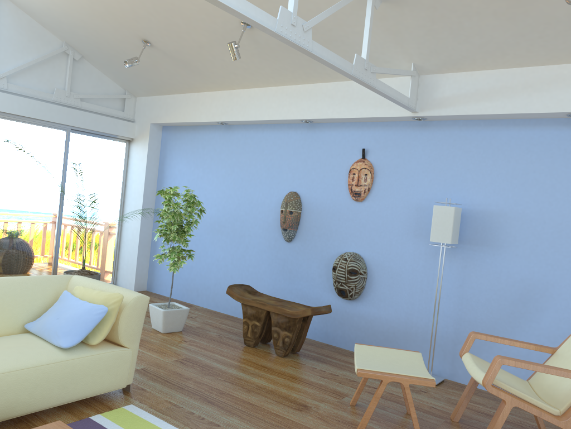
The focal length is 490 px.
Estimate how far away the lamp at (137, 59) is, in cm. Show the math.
Opposite edges: (149, 41), (126, 67)
Physical span ≈ 36.3 cm
Span in pixels = √((149 - 126)² + (67 - 41)²) = 35 px
Depth = focal length · physical span / span in pixels = 490 · 36.3 / 35 = 508.2 cm
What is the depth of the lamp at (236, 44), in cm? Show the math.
Opposite edges: (245, 22), (232, 60)
Physical span ≈ 35.3 cm
Span in pixels = √((245 - 232)² + (60 - 22)²) = 40 px
Depth = focal length · physical span / span in pixels = 490 · 35.3 / 40 = 432.4 cm
